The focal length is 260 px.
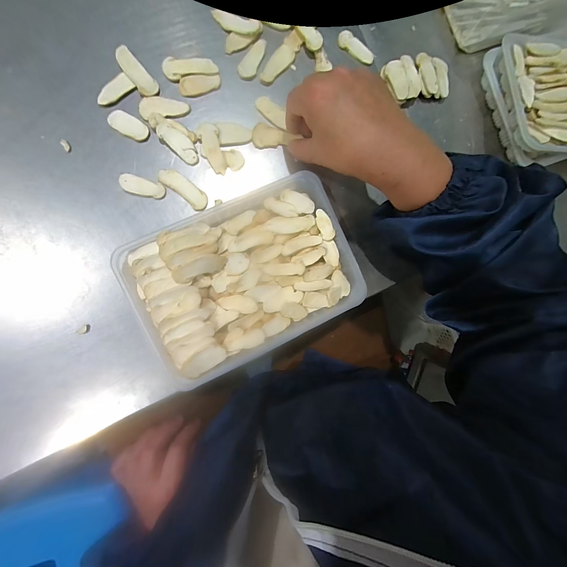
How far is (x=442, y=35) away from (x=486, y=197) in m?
0.31

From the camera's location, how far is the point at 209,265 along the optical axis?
0.27 meters

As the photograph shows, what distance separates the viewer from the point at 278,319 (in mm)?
293

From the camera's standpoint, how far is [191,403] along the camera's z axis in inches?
14.04

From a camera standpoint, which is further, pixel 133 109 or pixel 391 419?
pixel 133 109

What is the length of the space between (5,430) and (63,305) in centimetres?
13.6

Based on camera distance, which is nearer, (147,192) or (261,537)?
(261,537)

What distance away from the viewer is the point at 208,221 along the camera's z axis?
0.927 ft

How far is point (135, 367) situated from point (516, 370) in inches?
13.59

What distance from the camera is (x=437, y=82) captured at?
0.34m

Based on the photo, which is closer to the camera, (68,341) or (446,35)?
(68,341)

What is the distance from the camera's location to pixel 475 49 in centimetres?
35.1

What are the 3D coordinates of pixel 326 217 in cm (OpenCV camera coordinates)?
(4.8, -7.4, 29.5)

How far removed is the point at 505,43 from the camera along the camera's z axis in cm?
32.7

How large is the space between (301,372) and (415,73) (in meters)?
0.44

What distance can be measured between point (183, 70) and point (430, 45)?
0.32 m

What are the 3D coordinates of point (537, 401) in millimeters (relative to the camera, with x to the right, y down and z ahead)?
(176, 82, 183)

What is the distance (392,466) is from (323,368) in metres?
0.25

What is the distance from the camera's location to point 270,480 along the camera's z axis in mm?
184

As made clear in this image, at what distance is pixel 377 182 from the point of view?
8.84 inches

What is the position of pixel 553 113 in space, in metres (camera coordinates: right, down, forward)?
(0.312, -0.196, 0.306)

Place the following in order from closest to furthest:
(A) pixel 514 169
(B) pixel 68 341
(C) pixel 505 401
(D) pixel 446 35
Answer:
(C) pixel 505 401
(A) pixel 514 169
(B) pixel 68 341
(D) pixel 446 35

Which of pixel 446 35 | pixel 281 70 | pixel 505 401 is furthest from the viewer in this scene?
pixel 446 35
